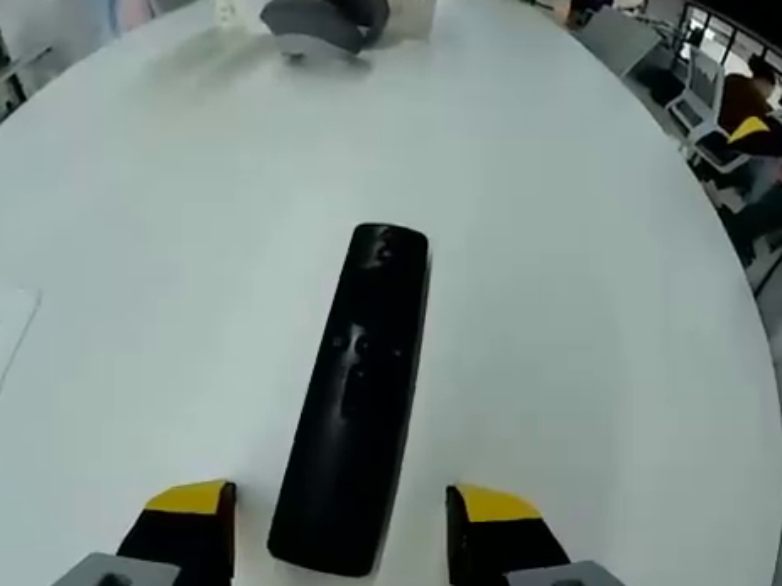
depth to the long black remote control: 5 in
